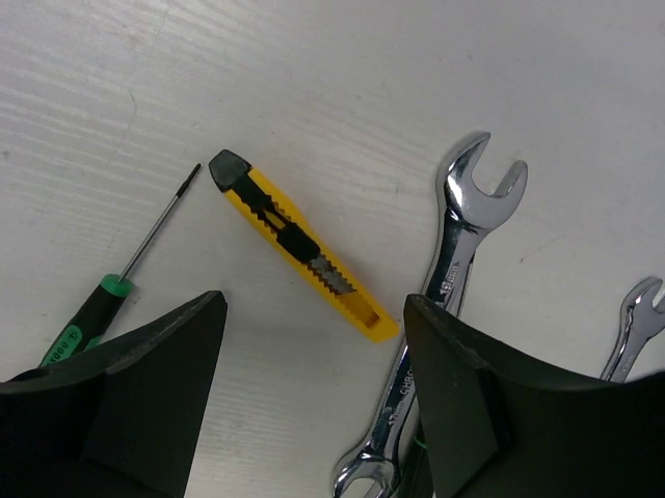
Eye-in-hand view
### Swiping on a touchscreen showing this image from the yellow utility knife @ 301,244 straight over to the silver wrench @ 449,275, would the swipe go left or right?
right

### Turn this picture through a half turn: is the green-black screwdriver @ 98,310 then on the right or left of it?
right

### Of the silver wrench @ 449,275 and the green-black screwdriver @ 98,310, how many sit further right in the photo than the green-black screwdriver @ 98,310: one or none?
one

